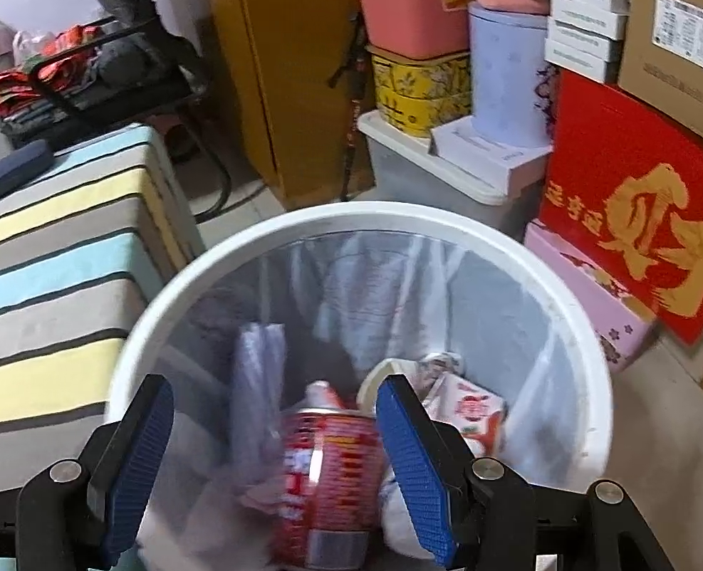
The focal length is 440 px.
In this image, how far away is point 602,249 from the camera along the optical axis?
682 millimetres

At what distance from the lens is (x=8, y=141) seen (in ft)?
2.753

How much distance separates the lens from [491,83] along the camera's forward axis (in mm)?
708

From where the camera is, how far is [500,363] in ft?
0.895

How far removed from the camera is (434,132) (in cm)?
80.4

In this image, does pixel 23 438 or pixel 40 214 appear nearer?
pixel 23 438

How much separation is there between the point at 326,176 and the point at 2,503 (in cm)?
106.3

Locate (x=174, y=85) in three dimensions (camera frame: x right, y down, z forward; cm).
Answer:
(-37.5, -44.7, 84.0)

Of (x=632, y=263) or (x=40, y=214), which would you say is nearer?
(x=40, y=214)

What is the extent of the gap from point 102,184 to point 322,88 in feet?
2.226

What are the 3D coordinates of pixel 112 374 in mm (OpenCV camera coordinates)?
(-125, 49, 205)

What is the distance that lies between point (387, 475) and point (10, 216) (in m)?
0.406

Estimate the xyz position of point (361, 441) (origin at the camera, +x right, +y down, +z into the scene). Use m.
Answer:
(0.007, 0.075, 0.204)

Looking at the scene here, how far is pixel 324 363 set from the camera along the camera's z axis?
1.058 feet

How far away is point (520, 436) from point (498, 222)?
61.3 centimetres

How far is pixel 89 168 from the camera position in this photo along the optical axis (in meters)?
0.373

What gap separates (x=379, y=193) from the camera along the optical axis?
108.4cm

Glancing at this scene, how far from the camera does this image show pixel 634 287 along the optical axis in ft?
2.117

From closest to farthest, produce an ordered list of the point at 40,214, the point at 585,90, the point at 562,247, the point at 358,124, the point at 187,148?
the point at 40,214 < the point at 585,90 < the point at 562,247 < the point at 358,124 < the point at 187,148

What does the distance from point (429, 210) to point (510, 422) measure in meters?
0.141

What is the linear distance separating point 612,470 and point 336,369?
23.82 inches

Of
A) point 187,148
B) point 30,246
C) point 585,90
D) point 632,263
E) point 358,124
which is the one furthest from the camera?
point 187,148
